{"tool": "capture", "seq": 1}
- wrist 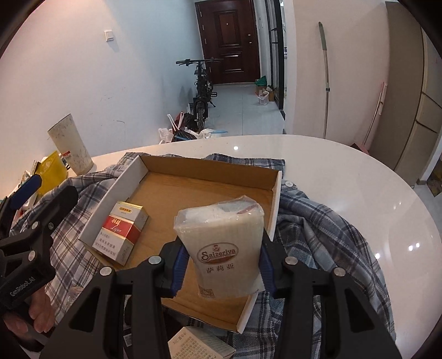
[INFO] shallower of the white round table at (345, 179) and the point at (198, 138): The white round table at (345, 179)
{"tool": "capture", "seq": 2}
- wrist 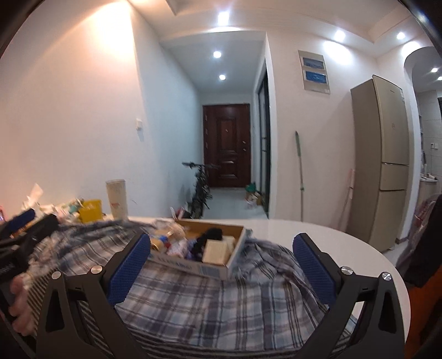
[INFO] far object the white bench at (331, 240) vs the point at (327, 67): The point at (327, 67)
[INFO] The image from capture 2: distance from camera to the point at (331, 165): 57.7 inches
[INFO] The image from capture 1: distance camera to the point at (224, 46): 108.2 inches
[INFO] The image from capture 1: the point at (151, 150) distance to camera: 14.8 inches
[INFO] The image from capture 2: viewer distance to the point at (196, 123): 138.7 inches
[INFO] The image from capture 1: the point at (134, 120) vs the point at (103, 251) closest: The point at (103, 251)
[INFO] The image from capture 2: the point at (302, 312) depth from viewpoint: 7.7 inches
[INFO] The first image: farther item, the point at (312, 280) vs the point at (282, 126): The point at (282, 126)
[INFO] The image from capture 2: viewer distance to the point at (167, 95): 75.4 inches
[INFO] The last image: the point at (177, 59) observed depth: 77.9 inches
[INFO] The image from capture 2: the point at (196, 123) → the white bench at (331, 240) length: 139.6 inches
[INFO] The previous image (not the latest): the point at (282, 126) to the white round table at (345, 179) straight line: 70.3 inches
